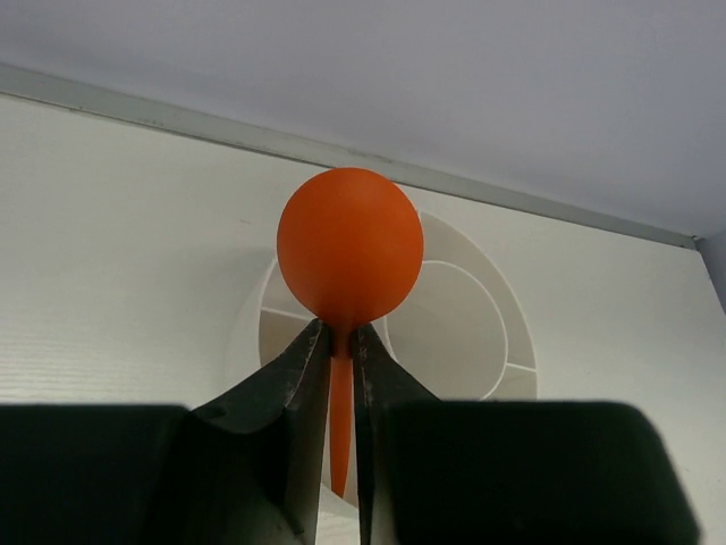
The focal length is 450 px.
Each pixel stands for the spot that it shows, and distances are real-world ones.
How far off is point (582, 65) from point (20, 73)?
0.373 m

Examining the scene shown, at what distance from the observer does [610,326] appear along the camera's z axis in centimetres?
42.3

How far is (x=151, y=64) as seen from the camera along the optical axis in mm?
286

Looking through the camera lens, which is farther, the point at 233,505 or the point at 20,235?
the point at 20,235

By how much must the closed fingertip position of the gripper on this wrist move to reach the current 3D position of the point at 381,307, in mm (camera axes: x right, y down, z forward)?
(12, -9, -23)

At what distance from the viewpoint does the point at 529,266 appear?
0.403 meters

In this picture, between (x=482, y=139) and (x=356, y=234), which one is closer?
(x=356, y=234)

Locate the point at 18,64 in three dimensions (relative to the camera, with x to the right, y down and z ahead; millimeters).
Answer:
(-214, -135, 276)

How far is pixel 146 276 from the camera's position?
9.89 inches

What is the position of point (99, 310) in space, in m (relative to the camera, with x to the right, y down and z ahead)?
(-0.138, 0.016, 0.234)

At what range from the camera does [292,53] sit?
287mm

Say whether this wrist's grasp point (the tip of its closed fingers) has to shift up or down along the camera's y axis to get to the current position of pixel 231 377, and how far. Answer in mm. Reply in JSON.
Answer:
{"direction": "down", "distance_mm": 38}

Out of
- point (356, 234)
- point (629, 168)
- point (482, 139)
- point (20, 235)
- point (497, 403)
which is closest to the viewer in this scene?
point (497, 403)

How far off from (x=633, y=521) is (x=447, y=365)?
17.5 cm

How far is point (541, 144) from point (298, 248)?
0.343 metres

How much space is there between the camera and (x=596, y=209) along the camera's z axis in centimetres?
50.8

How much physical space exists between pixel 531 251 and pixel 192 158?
0.301m

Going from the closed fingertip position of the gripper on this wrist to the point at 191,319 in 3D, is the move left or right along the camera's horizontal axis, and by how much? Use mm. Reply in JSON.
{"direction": "left", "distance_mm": 90}

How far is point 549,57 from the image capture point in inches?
11.93

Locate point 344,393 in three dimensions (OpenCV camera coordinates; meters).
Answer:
(-0.005, 0.038, 0.148)

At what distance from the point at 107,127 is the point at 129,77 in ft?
0.147

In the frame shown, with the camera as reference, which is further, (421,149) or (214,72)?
(421,149)

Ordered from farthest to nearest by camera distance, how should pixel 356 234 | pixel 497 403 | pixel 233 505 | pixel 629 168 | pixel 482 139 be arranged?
1. pixel 629 168
2. pixel 482 139
3. pixel 356 234
4. pixel 233 505
5. pixel 497 403

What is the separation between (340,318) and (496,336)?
0.094 metres

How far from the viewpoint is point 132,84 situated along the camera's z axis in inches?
11.72

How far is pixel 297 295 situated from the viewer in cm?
12.8

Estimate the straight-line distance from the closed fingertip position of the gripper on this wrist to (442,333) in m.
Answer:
0.071
